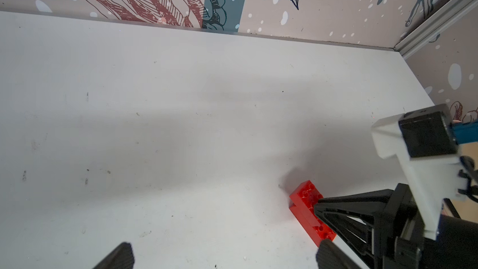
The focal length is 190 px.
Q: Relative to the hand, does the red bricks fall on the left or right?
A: Right
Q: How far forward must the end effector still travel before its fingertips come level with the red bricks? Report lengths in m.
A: 0.124 meters
